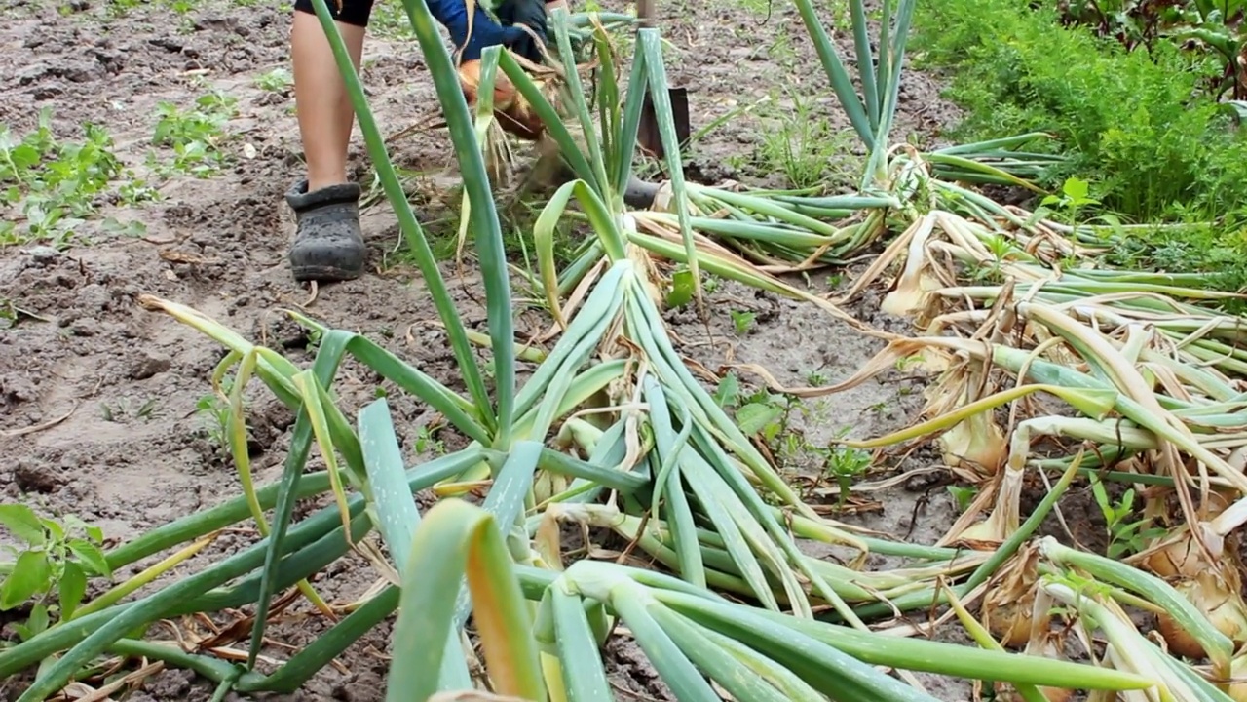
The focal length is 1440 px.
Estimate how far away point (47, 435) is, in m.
1.480
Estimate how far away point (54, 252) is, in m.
1.789
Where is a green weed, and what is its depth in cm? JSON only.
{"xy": [194, 136], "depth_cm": 214.1}
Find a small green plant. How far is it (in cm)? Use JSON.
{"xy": [805, 145], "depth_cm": 200.0}
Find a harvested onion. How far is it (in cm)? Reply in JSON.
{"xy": [503, 102], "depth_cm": 168.8}
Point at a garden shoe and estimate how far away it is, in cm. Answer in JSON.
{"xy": [327, 232], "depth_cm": 174.8}
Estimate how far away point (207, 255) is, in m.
1.812
